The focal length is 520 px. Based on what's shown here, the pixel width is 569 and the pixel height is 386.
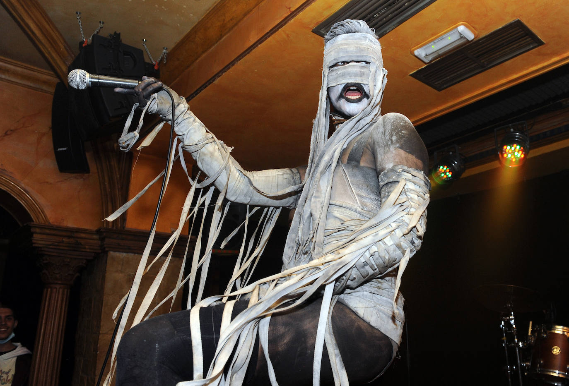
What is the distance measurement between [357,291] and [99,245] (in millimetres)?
4131

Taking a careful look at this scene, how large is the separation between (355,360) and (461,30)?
8.16 ft

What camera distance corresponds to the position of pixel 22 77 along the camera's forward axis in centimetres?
491

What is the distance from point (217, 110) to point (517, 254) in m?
3.28

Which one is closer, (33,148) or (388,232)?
(388,232)

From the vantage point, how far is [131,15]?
400cm

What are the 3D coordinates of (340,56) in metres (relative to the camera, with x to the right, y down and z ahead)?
(0.16, -0.39, 1.49)

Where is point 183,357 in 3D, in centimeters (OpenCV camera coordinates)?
(-20, 33, 105)

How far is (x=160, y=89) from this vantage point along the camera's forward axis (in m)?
1.47

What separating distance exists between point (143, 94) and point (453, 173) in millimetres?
4368

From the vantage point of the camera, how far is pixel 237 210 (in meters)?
4.64

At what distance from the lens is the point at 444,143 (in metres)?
5.51

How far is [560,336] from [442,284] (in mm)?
1645

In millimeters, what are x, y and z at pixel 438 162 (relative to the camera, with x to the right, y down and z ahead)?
(1601, -318, 5391)

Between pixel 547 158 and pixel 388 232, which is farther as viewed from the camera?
pixel 547 158

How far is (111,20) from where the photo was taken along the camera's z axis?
4078 millimetres

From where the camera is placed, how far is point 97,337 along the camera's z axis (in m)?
4.51

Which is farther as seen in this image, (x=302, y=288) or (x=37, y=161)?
(x=37, y=161)

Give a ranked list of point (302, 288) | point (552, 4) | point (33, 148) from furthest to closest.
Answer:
1. point (33, 148)
2. point (552, 4)
3. point (302, 288)

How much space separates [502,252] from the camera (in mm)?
5285

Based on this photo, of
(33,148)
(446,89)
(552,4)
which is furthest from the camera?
(33,148)

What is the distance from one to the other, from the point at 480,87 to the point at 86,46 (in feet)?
9.31

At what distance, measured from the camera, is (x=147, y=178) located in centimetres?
509
